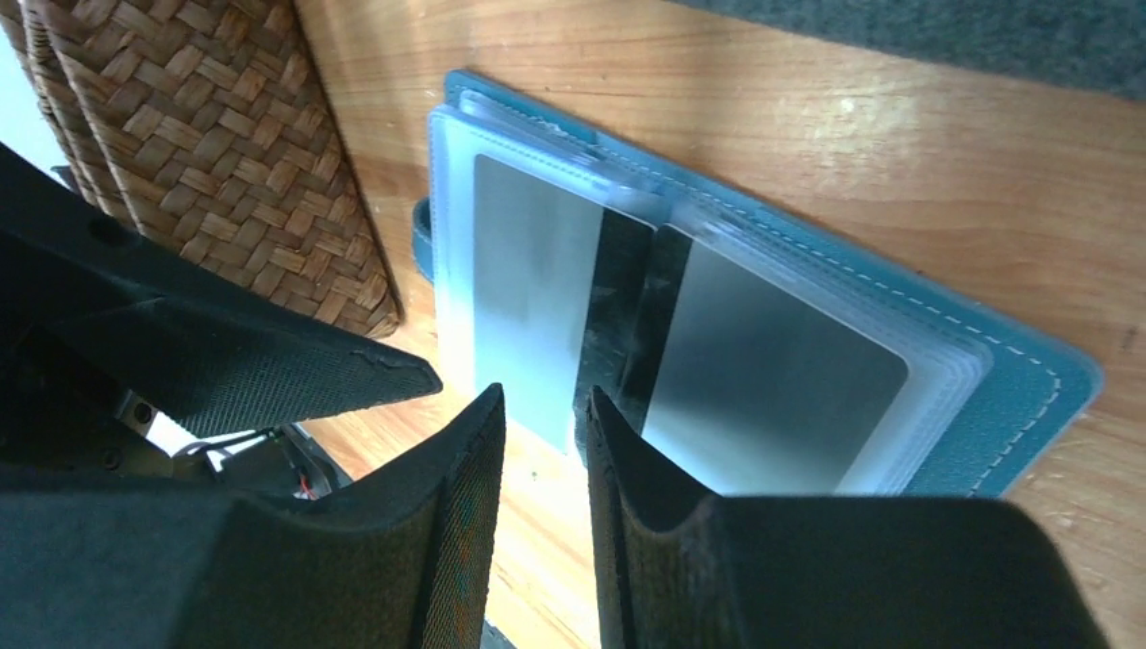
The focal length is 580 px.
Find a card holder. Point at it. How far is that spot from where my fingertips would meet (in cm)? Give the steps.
Where the fingertips would meet: at (543, 398), depth ≈ 14.9 cm
Card holder: at (818, 377), depth ≈ 10.5 cm
Ahead = object depth − fingertip depth = 10.5 − 14.9 = -4.4 cm
Right of the fingertips ≈ 5.2 cm
Down from the fingertips ≈ -0.9 cm
Distance = √(ahead² + right² + down²) = √((-4.4)² + 5.2² + (-0.9)²) = 6.9 cm
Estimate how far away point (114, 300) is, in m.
0.125
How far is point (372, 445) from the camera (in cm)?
38.9
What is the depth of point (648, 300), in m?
0.131
